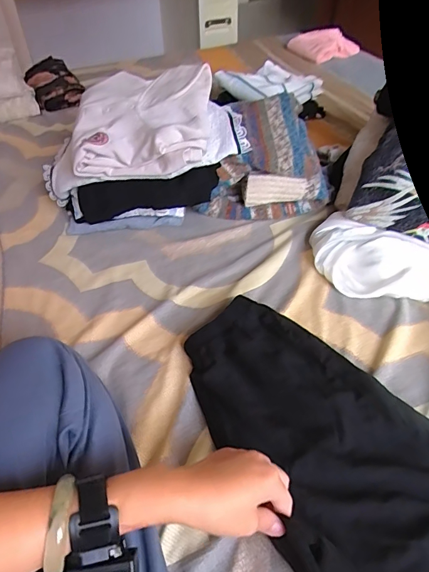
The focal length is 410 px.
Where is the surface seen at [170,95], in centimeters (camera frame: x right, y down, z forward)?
(-8.0, -34.4, 73.6)

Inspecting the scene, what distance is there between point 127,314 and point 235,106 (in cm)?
49.3

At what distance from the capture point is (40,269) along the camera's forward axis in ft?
2.357

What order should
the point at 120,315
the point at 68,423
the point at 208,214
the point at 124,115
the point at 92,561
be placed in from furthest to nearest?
the point at 208,214 > the point at 124,115 > the point at 120,315 > the point at 68,423 > the point at 92,561

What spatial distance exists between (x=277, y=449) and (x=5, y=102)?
113.9 cm

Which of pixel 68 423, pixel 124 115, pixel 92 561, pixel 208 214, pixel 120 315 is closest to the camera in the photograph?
pixel 92 561

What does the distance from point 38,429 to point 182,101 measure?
1.903ft

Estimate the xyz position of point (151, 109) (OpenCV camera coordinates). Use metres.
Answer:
(-0.112, -0.314, 0.728)

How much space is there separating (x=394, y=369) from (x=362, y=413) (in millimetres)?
98

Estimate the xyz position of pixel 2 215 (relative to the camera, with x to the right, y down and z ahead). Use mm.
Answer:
(-434, -145, 838)

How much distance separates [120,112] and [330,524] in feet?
2.298

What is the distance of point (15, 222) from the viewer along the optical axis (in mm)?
822

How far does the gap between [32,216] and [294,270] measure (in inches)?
21.23

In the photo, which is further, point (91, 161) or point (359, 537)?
point (91, 161)

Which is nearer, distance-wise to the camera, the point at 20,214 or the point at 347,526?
the point at 347,526

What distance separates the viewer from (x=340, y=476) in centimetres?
45.0

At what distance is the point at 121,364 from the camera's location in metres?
0.571

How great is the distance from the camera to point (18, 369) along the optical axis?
17.15 inches

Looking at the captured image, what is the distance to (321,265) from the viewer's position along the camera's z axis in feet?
2.237

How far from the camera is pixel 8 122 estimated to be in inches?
44.83

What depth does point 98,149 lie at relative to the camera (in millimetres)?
695

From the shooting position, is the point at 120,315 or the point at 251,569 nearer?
the point at 251,569

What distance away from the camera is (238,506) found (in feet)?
1.131
